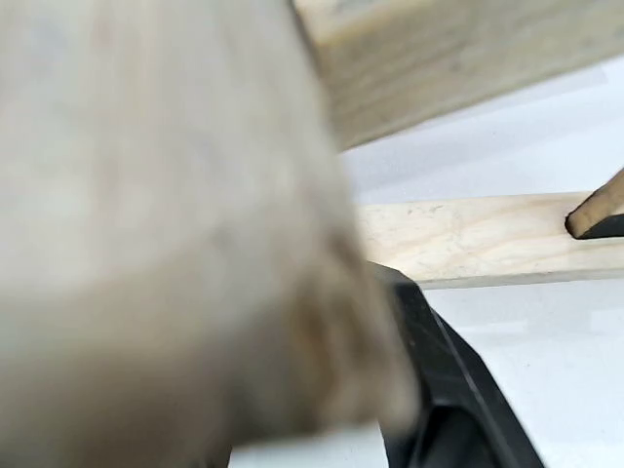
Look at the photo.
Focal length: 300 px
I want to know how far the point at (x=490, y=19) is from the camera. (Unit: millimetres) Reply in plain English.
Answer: The image puts the point at (x=490, y=19) at a depth of 68 mm.
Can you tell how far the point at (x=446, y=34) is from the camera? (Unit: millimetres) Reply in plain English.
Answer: In camera coordinates, the point at (x=446, y=34) has a depth of 65 mm.
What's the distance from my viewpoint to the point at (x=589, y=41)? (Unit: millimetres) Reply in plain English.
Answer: The camera is separated from the point at (x=589, y=41) by 73 mm.
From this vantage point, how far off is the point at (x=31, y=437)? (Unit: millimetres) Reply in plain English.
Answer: In this image, the depth of the point at (x=31, y=437) is roughly 75 mm.
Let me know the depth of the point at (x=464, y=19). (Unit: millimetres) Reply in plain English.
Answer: The point at (x=464, y=19) has a depth from the camera of 66 mm.
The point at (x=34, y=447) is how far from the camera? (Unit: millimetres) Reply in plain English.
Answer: From where the picture was taken, the point at (x=34, y=447) is about 76 mm away.
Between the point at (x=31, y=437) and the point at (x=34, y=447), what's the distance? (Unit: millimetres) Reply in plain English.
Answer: From the point at (x=31, y=437) to the point at (x=34, y=447) it is 3 mm.
